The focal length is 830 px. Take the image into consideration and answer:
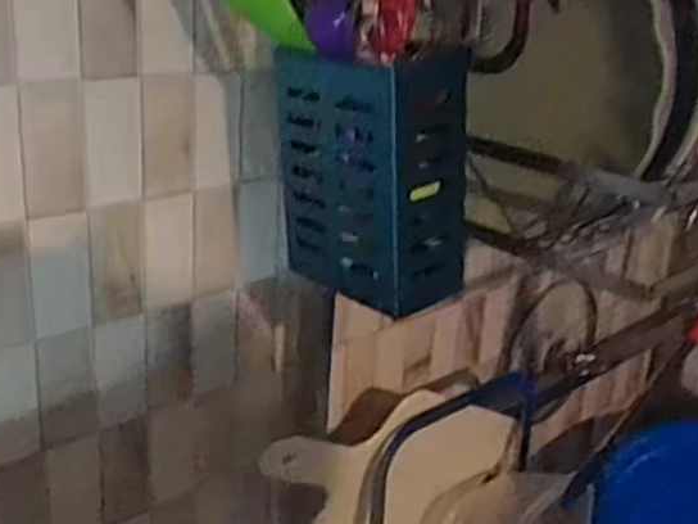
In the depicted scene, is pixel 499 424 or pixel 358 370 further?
pixel 499 424

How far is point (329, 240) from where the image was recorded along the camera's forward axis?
0.435 meters

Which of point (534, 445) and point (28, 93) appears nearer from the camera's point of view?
point (28, 93)

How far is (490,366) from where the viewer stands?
32.60 inches

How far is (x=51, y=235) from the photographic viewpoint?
1.520ft

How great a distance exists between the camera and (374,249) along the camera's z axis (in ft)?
1.342

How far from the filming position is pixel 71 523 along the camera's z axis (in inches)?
20.84

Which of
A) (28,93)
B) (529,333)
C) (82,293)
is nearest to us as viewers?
(28,93)

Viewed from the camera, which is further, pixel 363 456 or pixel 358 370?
pixel 358 370

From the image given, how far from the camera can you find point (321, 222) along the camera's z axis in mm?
435

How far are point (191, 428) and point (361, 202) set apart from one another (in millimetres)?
259

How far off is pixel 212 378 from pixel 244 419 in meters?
0.051

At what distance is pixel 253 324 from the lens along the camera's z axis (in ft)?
1.962

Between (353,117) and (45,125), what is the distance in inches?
6.92

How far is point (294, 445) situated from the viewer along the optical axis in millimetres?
547

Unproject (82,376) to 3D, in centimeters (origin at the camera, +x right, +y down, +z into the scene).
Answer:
(-16.4, 7.1, 50.2)

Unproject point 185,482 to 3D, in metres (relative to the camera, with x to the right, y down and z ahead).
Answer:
(-0.118, 0.159, 0.590)

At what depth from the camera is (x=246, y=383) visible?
609 millimetres

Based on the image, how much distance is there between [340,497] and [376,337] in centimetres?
13.9

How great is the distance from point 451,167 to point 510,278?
1.372 ft

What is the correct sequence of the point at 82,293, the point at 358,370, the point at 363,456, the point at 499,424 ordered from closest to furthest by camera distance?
the point at 82,293 → the point at 363,456 → the point at 358,370 → the point at 499,424

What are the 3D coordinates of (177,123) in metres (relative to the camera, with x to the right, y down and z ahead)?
(-0.105, -0.085, 0.502)

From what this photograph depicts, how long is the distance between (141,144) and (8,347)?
0.141 m
